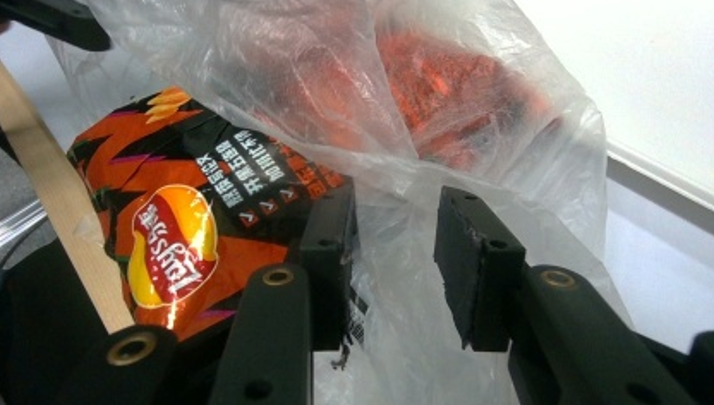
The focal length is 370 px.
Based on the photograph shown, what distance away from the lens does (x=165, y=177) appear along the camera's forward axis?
0.447ft

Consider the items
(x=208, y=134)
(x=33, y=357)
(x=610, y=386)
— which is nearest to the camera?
(x=610, y=386)

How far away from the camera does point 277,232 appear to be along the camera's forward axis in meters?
0.134

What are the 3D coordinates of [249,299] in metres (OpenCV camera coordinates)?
(-0.018, 0.017, 0.064)

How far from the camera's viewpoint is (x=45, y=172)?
305mm

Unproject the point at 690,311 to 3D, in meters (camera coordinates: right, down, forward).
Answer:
(0.137, 0.045, 0.152)

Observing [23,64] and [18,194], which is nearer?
[23,64]

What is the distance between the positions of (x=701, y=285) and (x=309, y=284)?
17.5 centimetres

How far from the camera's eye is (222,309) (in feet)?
0.412

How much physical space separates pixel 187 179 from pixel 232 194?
0.75 inches

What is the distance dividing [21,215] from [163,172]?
59.53 inches

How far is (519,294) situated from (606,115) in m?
0.189

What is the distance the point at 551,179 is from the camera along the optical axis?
0.172 m

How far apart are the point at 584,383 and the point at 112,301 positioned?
0.837ft

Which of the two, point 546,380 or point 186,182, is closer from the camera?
point 546,380

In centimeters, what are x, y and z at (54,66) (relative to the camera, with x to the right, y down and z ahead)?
(-30.3, -13.7, 37.1)

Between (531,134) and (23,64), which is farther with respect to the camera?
(23,64)

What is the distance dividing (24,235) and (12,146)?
1.139 meters

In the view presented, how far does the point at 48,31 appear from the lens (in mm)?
189

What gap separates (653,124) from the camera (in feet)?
0.663

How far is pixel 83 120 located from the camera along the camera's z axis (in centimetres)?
31.8

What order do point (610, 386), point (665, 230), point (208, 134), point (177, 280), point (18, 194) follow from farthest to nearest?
point (18, 194) > point (665, 230) > point (208, 134) > point (177, 280) > point (610, 386)

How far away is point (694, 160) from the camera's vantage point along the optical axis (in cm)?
18.6
